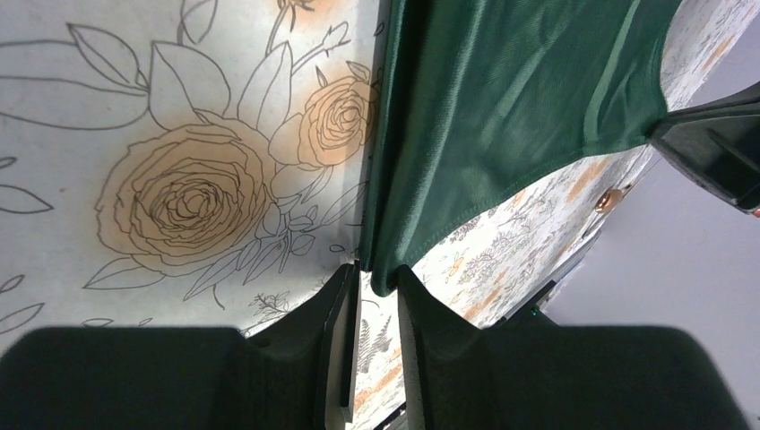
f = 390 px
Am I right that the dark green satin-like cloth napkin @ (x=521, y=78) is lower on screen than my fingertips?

No.

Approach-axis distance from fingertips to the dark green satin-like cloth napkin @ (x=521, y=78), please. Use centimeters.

The dark green satin-like cloth napkin @ (x=521, y=78): 5.7 cm.

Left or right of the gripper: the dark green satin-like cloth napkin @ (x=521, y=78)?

Right, as far as I can tell.

